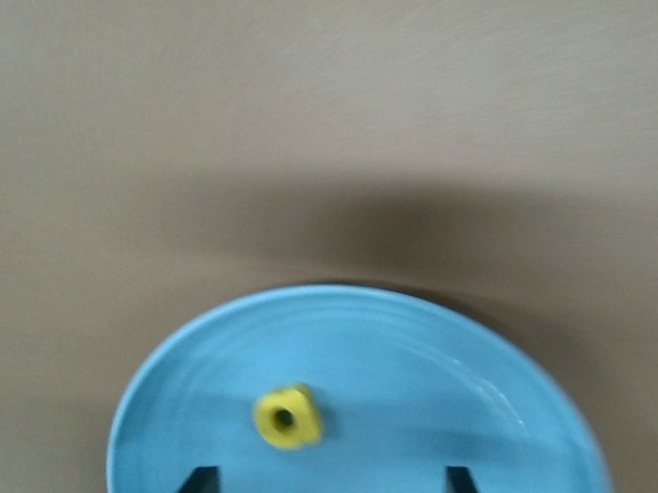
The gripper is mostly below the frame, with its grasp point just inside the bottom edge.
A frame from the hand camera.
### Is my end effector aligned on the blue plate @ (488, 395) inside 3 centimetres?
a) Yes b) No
b) No

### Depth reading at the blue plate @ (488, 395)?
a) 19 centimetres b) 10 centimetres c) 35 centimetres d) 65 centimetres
a) 19 centimetres

